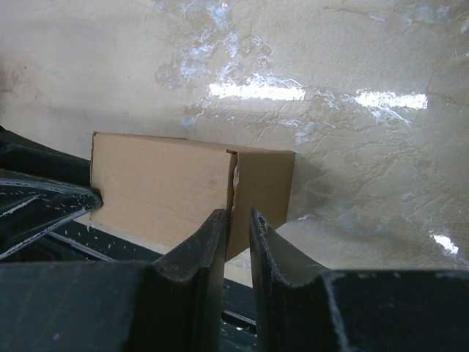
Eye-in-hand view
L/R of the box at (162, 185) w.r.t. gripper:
Left
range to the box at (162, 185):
0.166 metres
